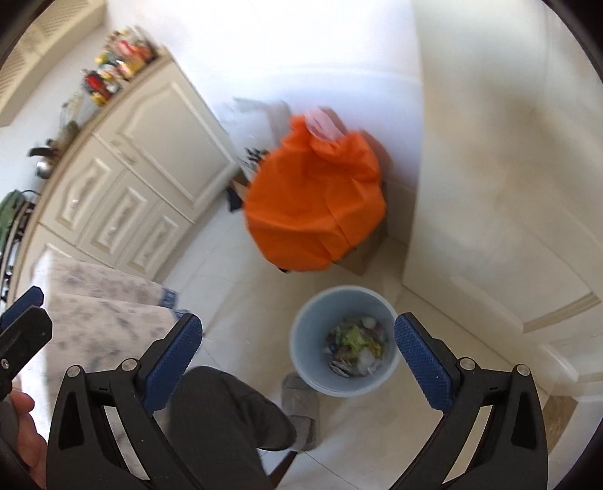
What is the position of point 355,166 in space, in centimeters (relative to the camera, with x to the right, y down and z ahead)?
(12.4, -17.0, 45.8)

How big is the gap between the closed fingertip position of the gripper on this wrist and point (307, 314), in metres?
0.410

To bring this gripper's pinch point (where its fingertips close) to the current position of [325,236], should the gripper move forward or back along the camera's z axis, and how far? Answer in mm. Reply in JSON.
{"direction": "forward", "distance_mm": 351}

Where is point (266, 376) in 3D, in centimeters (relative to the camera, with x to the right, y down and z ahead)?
(-10.2, 44.5, 71.3)

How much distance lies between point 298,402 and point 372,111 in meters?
0.765

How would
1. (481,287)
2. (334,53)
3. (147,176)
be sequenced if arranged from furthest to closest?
(147,176) → (481,287) → (334,53)

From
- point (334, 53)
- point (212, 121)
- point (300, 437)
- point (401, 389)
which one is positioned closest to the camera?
point (334, 53)

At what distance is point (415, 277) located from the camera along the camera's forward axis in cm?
57.0

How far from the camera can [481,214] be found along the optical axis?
242mm

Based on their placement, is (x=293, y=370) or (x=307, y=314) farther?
(x=293, y=370)

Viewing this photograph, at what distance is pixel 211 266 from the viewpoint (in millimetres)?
1002

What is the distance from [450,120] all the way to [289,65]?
15.24 inches

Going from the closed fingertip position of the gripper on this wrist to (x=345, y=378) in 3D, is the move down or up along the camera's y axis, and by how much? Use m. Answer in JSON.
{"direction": "down", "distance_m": 0.323}

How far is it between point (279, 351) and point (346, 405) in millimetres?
292

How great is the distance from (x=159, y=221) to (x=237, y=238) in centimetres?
37.0

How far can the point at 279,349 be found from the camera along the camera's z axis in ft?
2.448

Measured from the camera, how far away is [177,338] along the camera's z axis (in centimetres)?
8.2

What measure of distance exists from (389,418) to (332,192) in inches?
26.61

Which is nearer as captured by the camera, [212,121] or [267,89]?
[267,89]

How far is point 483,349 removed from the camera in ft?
1.650

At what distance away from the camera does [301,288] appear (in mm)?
821

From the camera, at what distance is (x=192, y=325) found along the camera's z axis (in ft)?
0.322

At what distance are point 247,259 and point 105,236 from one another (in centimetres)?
63.5

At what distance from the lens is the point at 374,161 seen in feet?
1.432

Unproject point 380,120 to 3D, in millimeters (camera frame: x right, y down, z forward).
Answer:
(170, -254, 394)

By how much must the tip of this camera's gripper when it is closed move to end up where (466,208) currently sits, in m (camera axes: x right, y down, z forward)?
(0.238, -0.091, 0.129)

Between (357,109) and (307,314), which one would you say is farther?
(307,314)
